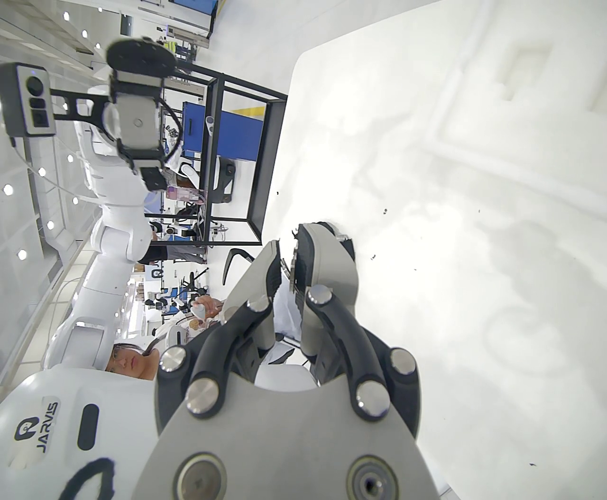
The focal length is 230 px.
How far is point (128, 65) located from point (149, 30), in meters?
I get 8.163 meters.
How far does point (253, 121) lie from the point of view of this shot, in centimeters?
Maybe 225.8 centimeters.
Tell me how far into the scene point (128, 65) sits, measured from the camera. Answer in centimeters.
19.3 centimeters from the camera.
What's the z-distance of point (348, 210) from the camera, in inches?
Around 18.1 inches.
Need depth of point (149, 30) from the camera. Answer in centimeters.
529.1 centimeters.
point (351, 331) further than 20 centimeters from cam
No.
